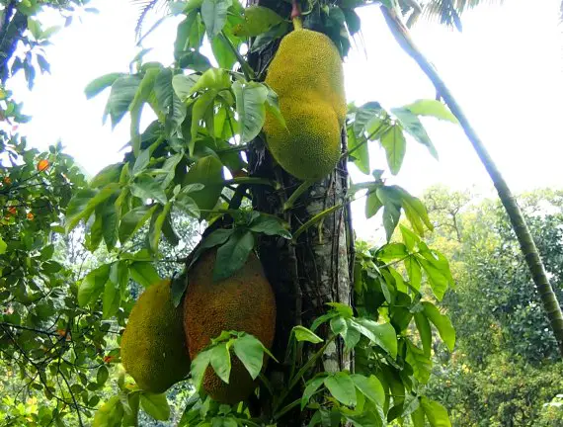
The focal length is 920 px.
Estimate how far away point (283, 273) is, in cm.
282.6
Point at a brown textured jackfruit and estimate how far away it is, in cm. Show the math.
Pixel: (227, 314)
Endpoints: (215, 251), (229, 403)
Size in pixels = sqrt((229 - 215)^2 + (403 - 251)^2) = 153 px
True size ≈ 44.1 cm
Depth = focal length * true size / size in pixels = 920 * 44.1 / 153 = 265.2 cm
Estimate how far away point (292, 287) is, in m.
2.801
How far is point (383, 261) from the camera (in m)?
3.393
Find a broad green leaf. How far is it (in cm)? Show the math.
Pixel: (250, 108)
Endpoints: (249, 82), (251, 139)
Size in pixels = sqrt((251 - 249)^2 + (139 - 82)^2) = 57 px
True size ≈ 15.2 cm
Depth = focal length * true size / size in pixels = 920 * 15.2 / 57 = 245.3 cm
